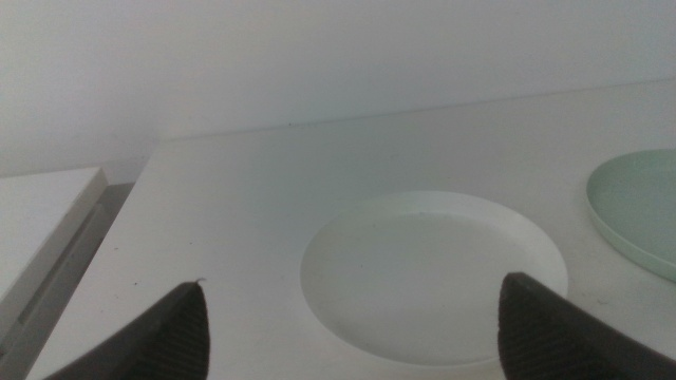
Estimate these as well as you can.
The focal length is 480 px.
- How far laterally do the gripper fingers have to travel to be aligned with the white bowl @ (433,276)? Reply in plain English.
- Measured left/right from the fingertips, the white bowl @ (433,276) sits 6.5 centimetres to the right.
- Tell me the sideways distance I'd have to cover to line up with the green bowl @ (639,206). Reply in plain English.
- With respect to the gripper tips, the lateral displacement of the green bowl @ (639,206) is 24.3 centimetres to the right.
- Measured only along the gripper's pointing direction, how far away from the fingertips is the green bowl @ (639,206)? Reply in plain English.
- The gripper's remaining advance to be level with the green bowl @ (639,206) is 25.7 centimetres.
